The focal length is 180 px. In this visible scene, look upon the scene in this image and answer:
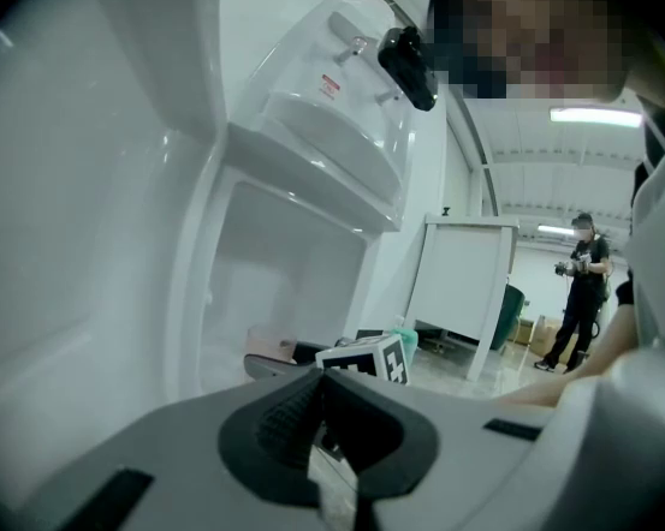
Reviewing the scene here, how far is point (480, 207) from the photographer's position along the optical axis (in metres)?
2.344

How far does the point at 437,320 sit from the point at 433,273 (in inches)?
9.98

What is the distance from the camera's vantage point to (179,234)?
0.380 feet

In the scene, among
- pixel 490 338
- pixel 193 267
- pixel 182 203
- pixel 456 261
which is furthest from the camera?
pixel 456 261

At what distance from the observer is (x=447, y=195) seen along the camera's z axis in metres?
1.693

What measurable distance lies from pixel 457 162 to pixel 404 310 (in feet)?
7.306

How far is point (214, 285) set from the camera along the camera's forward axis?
0.984 ft

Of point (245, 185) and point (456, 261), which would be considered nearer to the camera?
point (245, 185)

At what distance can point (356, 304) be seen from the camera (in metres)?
0.312

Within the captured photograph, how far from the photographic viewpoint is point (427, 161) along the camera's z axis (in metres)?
1.000

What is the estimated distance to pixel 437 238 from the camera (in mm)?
946

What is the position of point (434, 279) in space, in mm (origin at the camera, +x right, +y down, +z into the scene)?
(555, 69, 912)

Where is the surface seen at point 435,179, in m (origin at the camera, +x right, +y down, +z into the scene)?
(0.697, -0.590, 1.090)

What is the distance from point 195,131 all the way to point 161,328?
163 millimetres

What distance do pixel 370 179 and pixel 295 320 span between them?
1.075ft

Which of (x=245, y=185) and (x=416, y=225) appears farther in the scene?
(x=416, y=225)

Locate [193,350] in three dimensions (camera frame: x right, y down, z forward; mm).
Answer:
(-152, 90, 155)

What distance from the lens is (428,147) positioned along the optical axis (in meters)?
1.008

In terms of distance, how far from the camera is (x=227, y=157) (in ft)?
0.500

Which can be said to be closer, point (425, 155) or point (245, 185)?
point (245, 185)

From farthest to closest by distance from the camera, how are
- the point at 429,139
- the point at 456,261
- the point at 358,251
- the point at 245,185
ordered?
1. the point at 429,139
2. the point at 456,261
3. the point at 358,251
4. the point at 245,185

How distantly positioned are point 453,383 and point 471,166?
10.879ft

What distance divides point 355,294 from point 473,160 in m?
3.436
